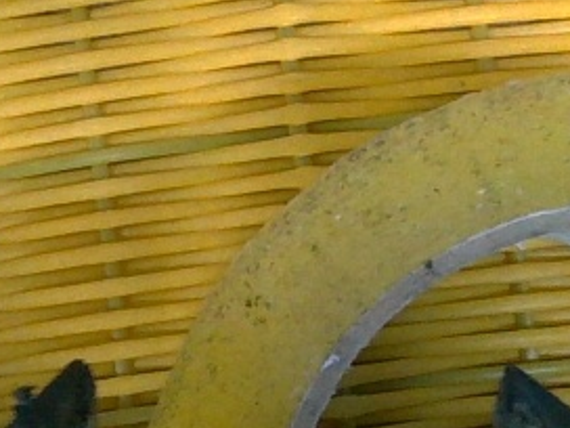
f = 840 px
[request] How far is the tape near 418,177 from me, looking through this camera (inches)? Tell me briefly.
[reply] Roughly 3.7 inches from the viewpoint.
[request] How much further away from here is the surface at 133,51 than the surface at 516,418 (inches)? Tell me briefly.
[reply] Approximately 1.8 inches.
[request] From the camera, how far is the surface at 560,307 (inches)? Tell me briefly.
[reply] I'd estimate 5.7 inches.
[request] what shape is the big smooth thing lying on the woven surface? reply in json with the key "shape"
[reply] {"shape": "ring"}
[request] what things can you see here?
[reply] part of a yellow ring that looks like a roll of tape, a yellow woven wicker surface under it, and two dark gripper tips at the bottom.
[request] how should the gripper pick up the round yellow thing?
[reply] put one finger inside the hole and the other outside the rim, then close gently and lift.
